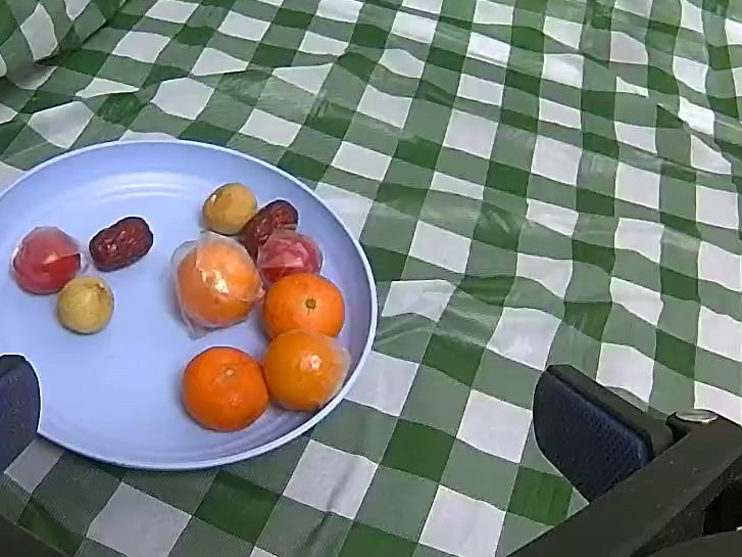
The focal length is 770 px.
(1) In terms of actual size, which is smaller: the light blue plate at 131,422 or the plastic-wrapped orange at 216,284?
Solution: the plastic-wrapped orange
(2) Compared with the light blue plate at 131,422, is the plastic-wrapped orange at 216,284 down or up in the picture?
Solution: up
